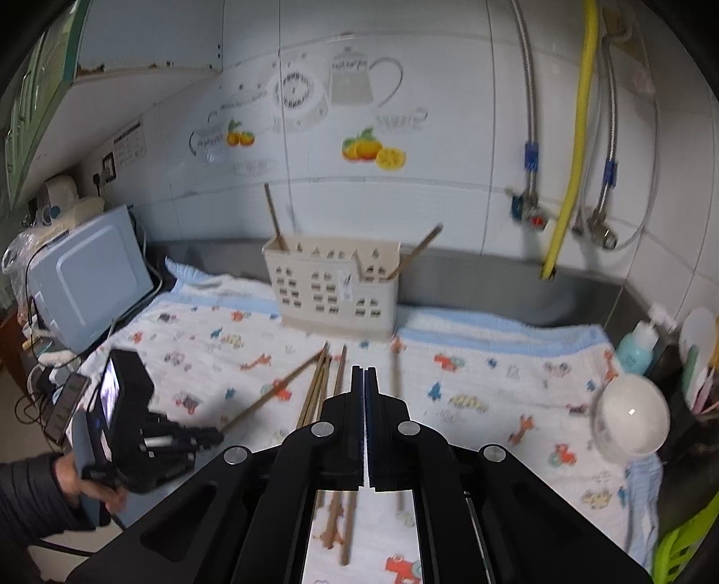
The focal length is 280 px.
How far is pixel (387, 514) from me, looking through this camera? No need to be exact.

I'd estimate 22cm.

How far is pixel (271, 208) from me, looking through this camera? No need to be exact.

I'd estimate 41cm.

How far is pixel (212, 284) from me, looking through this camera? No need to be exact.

I'd estimate 55cm.

